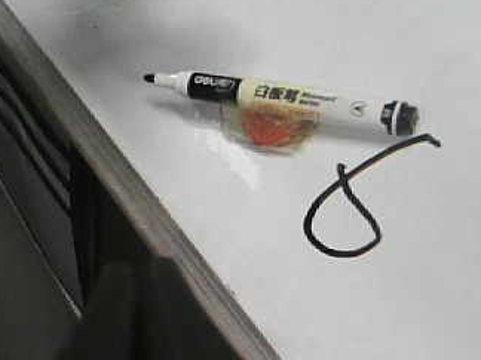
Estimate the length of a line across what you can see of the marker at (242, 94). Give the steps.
True size ≈ 14.3 cm
Edges: (144, 79), (417, 121)
Size in the image = √((417 − 144)² + (121 − 79)²) = 276 px
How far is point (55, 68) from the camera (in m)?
0.47
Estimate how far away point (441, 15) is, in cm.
33.3
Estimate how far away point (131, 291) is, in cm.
9.9
